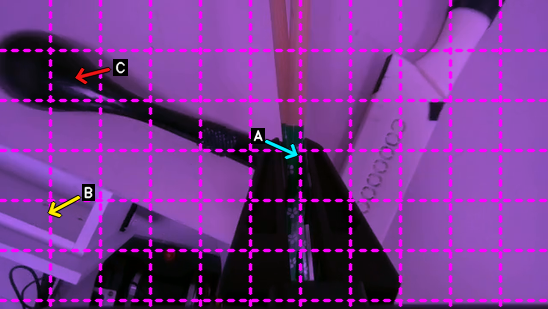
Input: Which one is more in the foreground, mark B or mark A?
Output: mark A
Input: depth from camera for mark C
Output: approximately 13 cm
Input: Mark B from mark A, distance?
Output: approximately 54 cm
